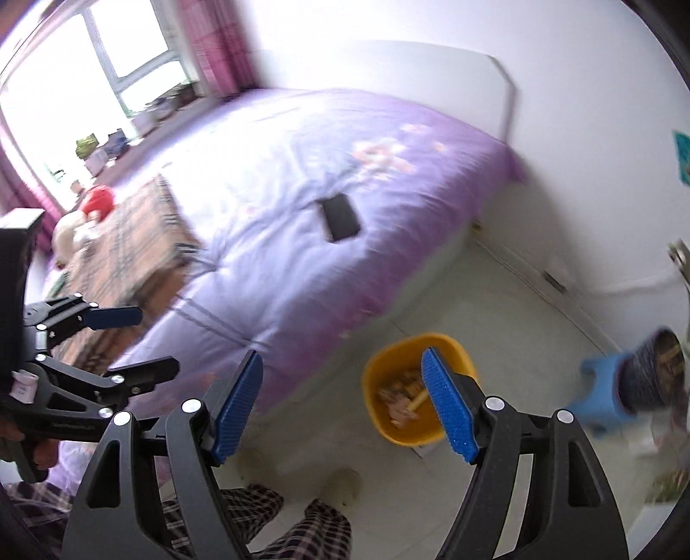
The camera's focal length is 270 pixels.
**Looking at this photo, what's the depth of the surface at (426, 486)?**
The range from the camera to the surface at (426, 486) is 0.617m.

**Looking at this photo, what's the depth of the surface at (401, 447)?**
The range from the camera to the surface at (401, 447) is 0.706m.

**Looking at this photo, what's the depth of the surface at (323, 406)?**
The range from the camera to the surface at (323, 406) is 0.821m.

**Looking at this photo, what's the depth of the surface at (526, 167)?**
The range from the camera to the surface at (526, 167) is 0.635m.

**Looking at this photo, what's the depth of the surface at (465, 183)?**
The range from the camera to the surface at (465, 183) is 0.585m.

**Looking at this photo, what's the depth of the surface at (439, 259)?**
The range from the camera to the surface at (439, 259) is 0.890m.

**Depth estimate for the surface at (379, 183), please.**
From the look of it, the surface at (379, 183) is 0.619m from the camera.

